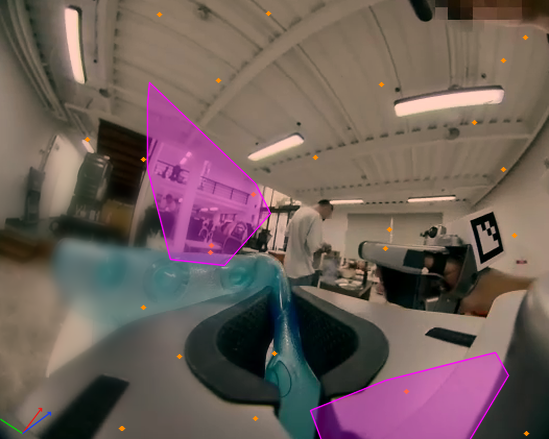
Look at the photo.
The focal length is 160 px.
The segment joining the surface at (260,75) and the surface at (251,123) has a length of 0.9 meters.
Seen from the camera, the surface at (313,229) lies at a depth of 1.6 meters.
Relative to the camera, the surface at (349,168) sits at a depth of 3.1 meters.
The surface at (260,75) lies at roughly 1.4 meters from the camera.
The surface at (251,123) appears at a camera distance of 2.3 meters.
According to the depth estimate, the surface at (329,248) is 2.3 meters from the camera.
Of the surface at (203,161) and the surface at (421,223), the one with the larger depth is the surface at (421,223).
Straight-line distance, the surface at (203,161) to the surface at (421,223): 6.4 meters.
